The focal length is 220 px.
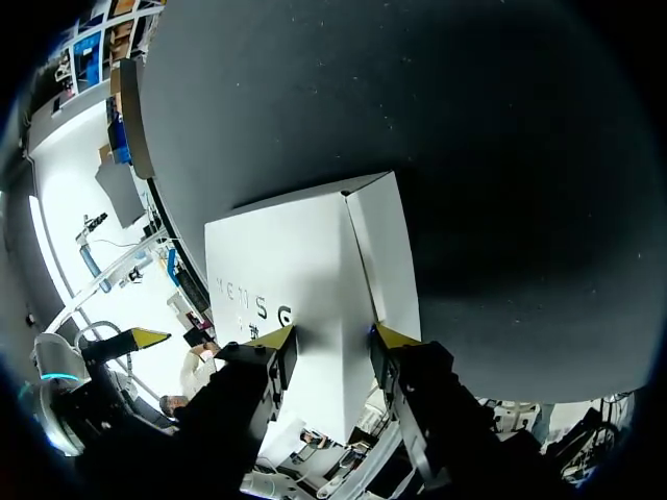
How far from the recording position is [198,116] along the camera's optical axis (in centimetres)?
18.5

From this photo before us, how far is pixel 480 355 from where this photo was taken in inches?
4.73

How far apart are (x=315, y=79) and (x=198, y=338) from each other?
3526 millimetres

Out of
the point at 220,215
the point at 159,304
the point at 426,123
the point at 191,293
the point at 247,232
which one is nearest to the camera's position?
the point at 426,123

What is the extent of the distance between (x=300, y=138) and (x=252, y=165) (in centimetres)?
6.5

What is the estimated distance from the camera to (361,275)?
0.321 feet

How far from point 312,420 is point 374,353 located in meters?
0.081

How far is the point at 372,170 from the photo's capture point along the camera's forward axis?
0.355 ft

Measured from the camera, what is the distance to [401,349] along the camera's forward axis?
0.261 feet

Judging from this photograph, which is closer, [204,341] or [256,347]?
[256,347]

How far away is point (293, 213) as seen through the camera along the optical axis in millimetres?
102

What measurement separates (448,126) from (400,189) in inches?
1.60

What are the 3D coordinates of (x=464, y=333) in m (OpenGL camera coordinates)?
(0.086, -0.056, -0.122)

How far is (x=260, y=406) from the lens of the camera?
51 millimetres

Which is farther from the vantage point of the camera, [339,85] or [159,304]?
[159,304]

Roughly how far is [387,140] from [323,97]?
44 millimetres

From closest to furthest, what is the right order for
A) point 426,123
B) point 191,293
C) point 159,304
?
point 426,123
point 191,293
point 159,304

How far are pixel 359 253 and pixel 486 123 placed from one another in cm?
8.0

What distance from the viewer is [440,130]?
0.077 meters

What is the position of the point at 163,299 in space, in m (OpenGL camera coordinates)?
(-2.582, -0.732, -2.469)

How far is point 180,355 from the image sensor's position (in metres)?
2.478

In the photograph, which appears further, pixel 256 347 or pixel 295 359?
pixel 295 359

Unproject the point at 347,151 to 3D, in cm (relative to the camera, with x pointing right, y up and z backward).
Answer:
(0.6, 5.4, -11.1)
